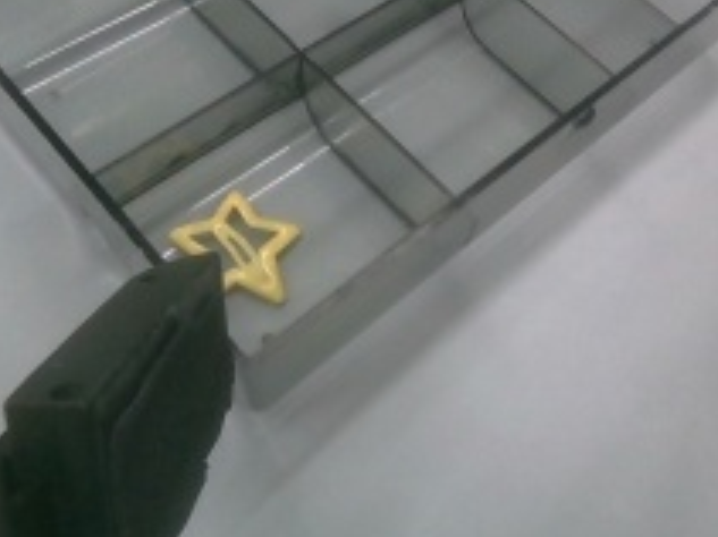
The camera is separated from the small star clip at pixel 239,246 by 18.1 cm.
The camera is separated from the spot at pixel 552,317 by 18.2 cm.
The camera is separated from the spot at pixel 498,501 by 16.2 cm.
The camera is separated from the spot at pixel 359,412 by 16.9 cm.
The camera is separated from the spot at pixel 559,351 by 17.8 cm.
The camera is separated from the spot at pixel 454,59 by 21.3 cm.
